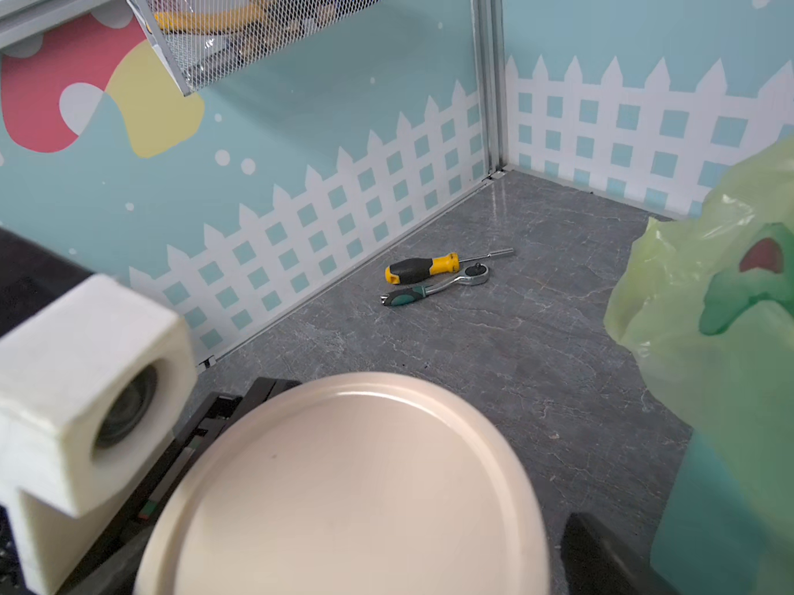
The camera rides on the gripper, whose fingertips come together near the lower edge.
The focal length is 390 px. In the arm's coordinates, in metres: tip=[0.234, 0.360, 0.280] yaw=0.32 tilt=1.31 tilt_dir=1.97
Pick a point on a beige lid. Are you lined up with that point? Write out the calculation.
Beige lid: at (344, 561)
Spot straight below the gripper: (363, 556)
Error right in the image ≈ 0.002 m
Error up in the image ≈ -0.009 m
Image right, in the arm's axes = (cos(yaw), sin(yaw)) = (cos(0.32), sin(0.32)) = (0.949, 0.315)
Image up, in the arm's axes = (-sin(yaw), cos(yaw)) = (-0.315, 0.949)
Move = error right * image right + error up * image up = 0.002 * (0.949, 0.315) + (-0.009) * (-0.315, 0.949) = (0.005, -0.008) m
Target = tip + move = (0.234, 0.360) + (0.005, -0.008) = (0.239, 0.352) m
Distance to move = sqrt(0.005^2 + (-0.008)^2) = 0.009 m
Lined up (within 0.02 m)? 0.009 < 0.02, so yes
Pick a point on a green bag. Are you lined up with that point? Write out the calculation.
Green bag: at (764, 313)
Spot straight below the gripper: (363, 556)
Error right in the image ≈ 0.117 m
Error up in the image ≈ 0.049 m
Image right, in the arm's axes = (cos(yaw), sin(yaw)) = (cos(0.32), sin(0.32)) = (0.949, 0.315)
Image up, in the arm's axes = (-sin(yaw), cos(yaw)) = (-0.315, 0.949)
Move = error right * image right + error up * image up = 0.117 * (0.949, 0.315) + 0.049 * (-0.315, 0.949) = (0.096, 0.083) m
Target = tip + move = (0.234, 0.360) + (0.096, 0.083) = (0.330, 0.443) m
Distance to move = sqrt(0.096^2 + 0.083^2) = 0.127 m
Lined up (within 0.02 m)? 0.127 >= 0.02, so no
